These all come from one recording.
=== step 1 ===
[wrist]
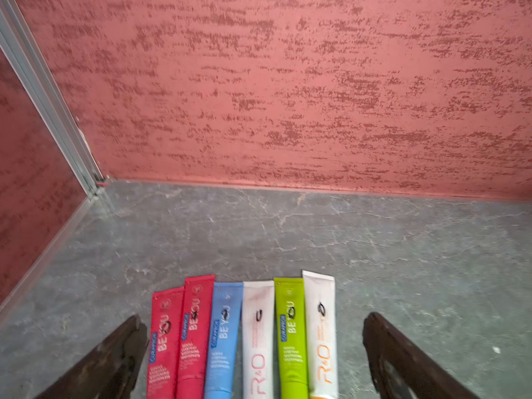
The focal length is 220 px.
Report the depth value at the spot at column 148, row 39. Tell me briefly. The camera is 13.5 inches from the spot at column 148, row 39.
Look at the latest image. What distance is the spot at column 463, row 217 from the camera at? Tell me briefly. It's roughly 19.1 inches from the lens.
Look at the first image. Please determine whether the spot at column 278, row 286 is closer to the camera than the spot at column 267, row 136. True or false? True.
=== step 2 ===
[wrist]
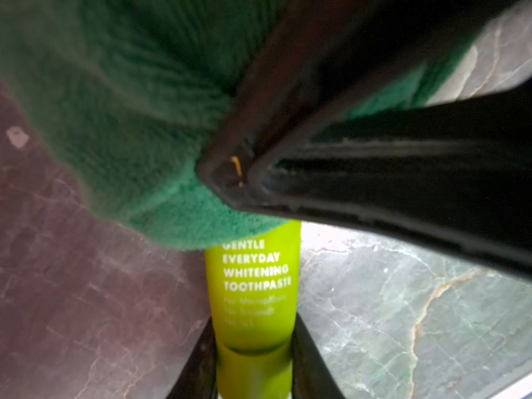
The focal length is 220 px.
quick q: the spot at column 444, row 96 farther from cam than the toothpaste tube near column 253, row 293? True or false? True.
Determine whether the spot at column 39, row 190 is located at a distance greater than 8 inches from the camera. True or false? False.
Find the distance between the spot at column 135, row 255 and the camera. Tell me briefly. 3.5 inches from the camera.
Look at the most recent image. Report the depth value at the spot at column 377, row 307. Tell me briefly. It's roughly 4.1 inches from the lens.
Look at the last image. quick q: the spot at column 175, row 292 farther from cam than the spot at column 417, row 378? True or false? False.
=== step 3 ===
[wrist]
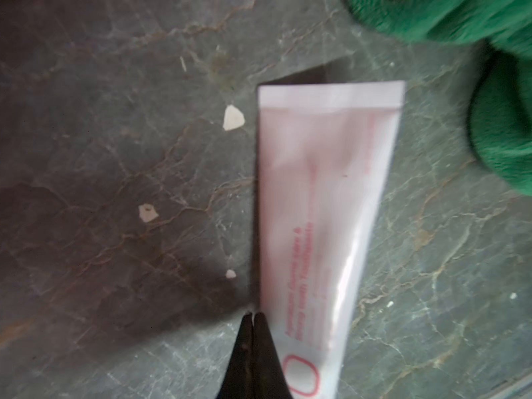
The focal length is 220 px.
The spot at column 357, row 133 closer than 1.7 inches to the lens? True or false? False.
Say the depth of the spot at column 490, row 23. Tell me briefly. 3.2 inches.
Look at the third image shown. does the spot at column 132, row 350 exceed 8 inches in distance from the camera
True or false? False.
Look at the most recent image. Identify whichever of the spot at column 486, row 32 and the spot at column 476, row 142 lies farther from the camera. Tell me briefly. The spot at column 476, row 142 sits farther back.
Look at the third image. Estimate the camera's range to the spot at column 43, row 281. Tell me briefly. Roughly 3.2 inches from the viewpoint.
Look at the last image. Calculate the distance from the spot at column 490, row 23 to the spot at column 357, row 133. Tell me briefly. 2.2 inches or so.
